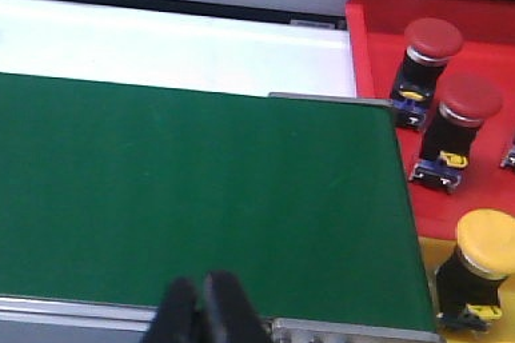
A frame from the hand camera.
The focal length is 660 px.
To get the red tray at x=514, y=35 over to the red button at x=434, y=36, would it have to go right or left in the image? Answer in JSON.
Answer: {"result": "left"}
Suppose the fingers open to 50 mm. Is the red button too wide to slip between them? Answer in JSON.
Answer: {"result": false}
